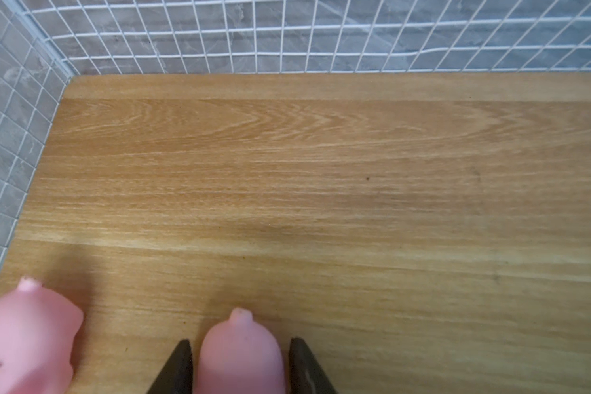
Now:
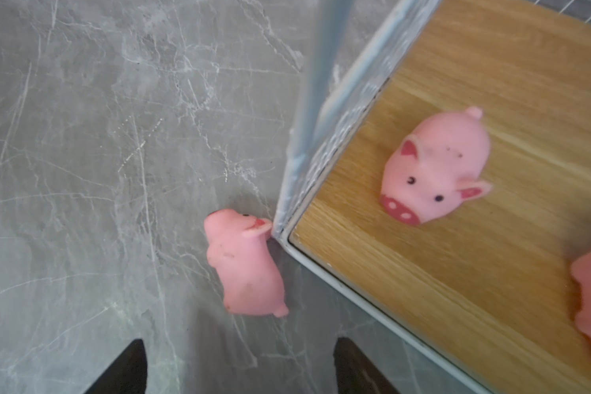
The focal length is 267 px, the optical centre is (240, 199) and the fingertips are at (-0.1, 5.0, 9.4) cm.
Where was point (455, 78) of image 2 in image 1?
[77, 197]
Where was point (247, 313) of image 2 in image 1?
out of view
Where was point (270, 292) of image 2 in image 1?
out of view
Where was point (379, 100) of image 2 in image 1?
[3, 266]
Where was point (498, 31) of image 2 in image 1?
[112, 119]
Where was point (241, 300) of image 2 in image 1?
out of view
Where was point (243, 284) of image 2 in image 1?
out of view
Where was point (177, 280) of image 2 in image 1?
out of view
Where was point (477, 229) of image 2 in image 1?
[116, 380]
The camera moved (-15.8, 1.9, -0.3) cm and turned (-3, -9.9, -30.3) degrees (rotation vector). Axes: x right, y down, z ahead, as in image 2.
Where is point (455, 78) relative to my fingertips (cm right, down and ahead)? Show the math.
Match in image 1: (77, 197)
Lens distortion: small
With the camera's turn undone = (77, 197) rotated by (3, 9.9, 30.3) degrees = (156, 119)
Parallax in x = 156 − 455 = -299 px
Pixels from centre = 156 − 240 = -84 px
Depth = (focal length × move right − pixels from centre × move ahead) ÷ parallax = (267 × (-15.8) − (-84) × (-0.3)) ÷ (-299) = (-4218.6 − 25.2) ÷ (-299) = -4243.8 ÷ (-299) = 14.2 cm
Right of the camera ≈ 11.5 cm
Down from the camera ≈ -6.0 cm
From the fingertips = (right, down, depth) − fingertips = (11.5, -6.0, 14.2) − (-0.1, 5.0, 9.4) = (11.6, -11.0, 4.8) cm
If I closed now, would that point be between the fingertips? no
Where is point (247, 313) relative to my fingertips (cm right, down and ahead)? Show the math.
Match in image 1: out of view, so can't triangulate
Depth by eye ≈ 10.6 cm
Right of the camera ≈ 0.3 cm
Down from the camera ≈ 4.2 cm
From the fingertips = (right, down, depth) − fingertips = (0.3, 4.2, 10.6) − (-0.1, 5.0, 9.4) = (0.4, -0.8, 1.2) cm
If I closed now, would that point be between the fingertips? maybe
